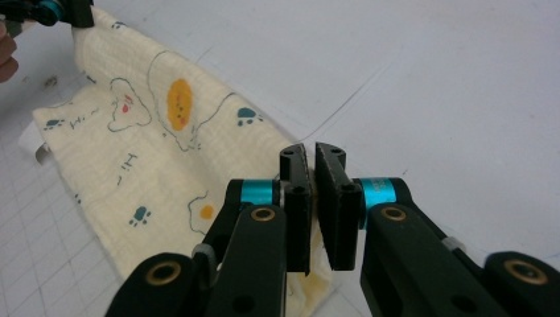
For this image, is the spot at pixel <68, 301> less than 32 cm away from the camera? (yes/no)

Yes

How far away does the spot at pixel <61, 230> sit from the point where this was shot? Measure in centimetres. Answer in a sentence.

The depth of the spot at pixel <61, 230> is 21.0 cm.

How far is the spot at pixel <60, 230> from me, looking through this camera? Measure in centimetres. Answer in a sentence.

The spot at pixel <60, 230> lies at roughly 21.0 cm from the camera.

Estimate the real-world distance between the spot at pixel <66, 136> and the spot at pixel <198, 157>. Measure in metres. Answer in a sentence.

distance from the spot at pixel <66, 136> to the spot at pixel <198, 157> is roughly 0.150 m

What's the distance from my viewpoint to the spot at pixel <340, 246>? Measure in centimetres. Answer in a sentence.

The spot at pixel <340, 246> sits 7.8 cm from the camera.

